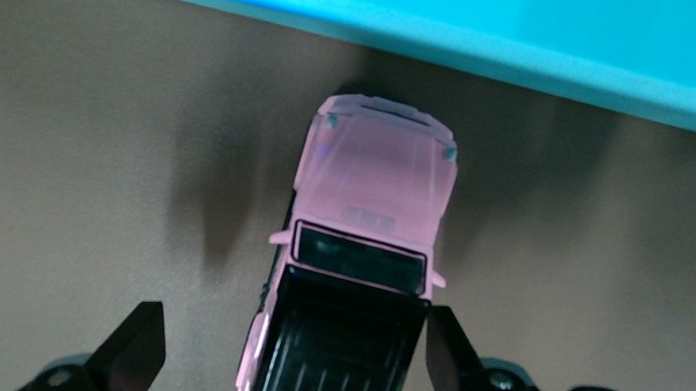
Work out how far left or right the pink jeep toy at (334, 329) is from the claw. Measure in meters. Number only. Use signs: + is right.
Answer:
0.012
